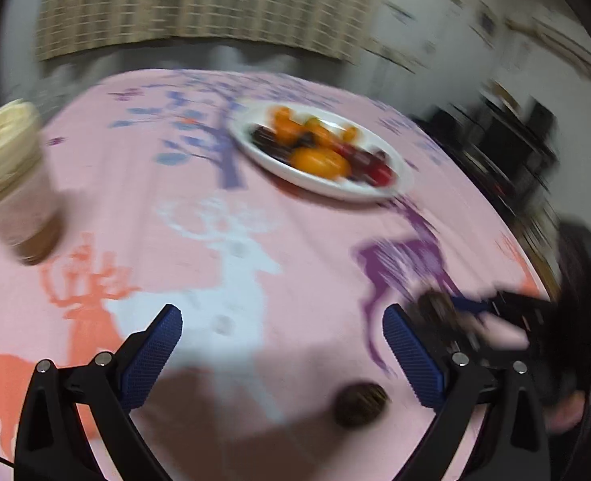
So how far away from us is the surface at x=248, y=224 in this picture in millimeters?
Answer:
215 mm
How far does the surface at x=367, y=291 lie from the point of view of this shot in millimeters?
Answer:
204 mm
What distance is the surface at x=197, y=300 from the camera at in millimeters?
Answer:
157 mm
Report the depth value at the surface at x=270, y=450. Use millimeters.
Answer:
105 mm
